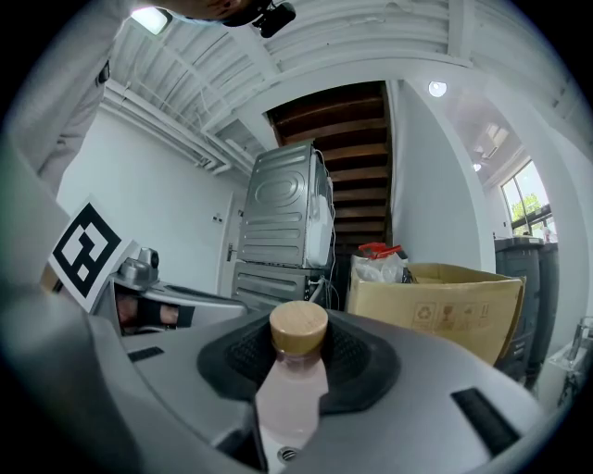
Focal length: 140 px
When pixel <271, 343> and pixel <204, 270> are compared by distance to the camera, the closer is pixel <271, 343>.
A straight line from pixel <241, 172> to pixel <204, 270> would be 1.85 m long.
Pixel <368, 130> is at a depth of 1.15 m.
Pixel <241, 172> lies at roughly 2.37 m from the camera.
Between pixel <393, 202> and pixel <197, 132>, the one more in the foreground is pixel <197, 132>.
